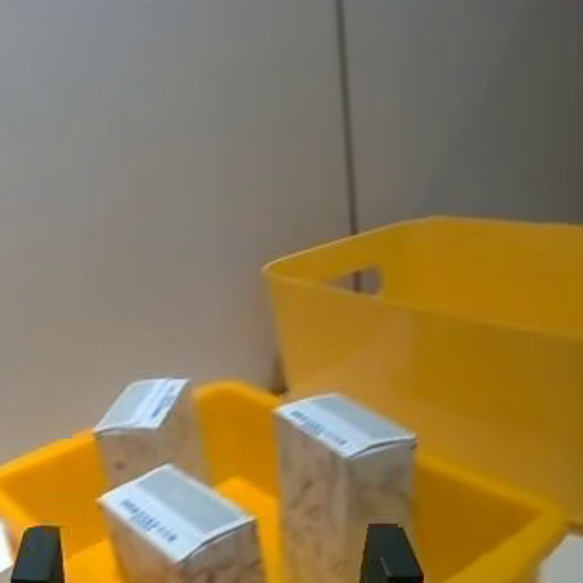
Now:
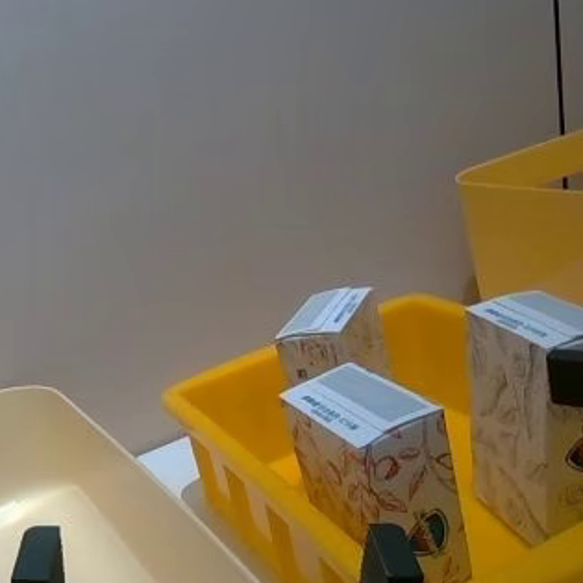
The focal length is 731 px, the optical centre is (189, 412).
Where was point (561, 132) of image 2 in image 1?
[353, 227]
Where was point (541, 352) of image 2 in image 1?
[341, 460]
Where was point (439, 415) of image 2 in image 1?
[251, 525]
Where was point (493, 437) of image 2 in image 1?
[299, 528]
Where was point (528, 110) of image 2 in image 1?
[325, 210]
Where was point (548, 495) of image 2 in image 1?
out of view
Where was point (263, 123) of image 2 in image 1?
[84, 207]
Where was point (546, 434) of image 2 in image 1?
[346, 533]
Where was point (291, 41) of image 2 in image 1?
[112, 132]
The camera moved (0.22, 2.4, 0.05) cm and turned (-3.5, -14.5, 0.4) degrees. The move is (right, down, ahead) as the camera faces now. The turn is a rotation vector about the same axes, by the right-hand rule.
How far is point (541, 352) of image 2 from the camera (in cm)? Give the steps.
In image 1: (341, 460)
Lens distortion: small
Without the rotation = (341, 460) rotated by (3.5, 14.5, -0.4) degrees = (549, 416)
Disparity in y = 416 - 352 = 64 px
Pixels from centre = 416 - 412 = 4 px
Depth = (focal length × move down - pixels from centre × move ahead) / disparity = (731 × 2.4 - 4 × 0.05) / 64 = (1754.4 - 0.2) / 64 = 1754.2 / 64 = 27.4 cm
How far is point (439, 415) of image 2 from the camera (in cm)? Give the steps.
In image 1: (251, 525)
Lens distortion: small
Without the rotation = (251, 525) rotated by (3.5, 14.5, -0.4) degrees = (445, 483)
Disparity in y = 483 - 415 = 68 px
Pixels from centre = 483 - 412 = 71 px
Depth = (focal length × move down - pixels from centre × move ahead) / disparity = (731 × 2.4 - 71 × 0.05) / 68 = (1754.4 - 3.55) / 68 = 1750.85 / 68 = 25.7 cm
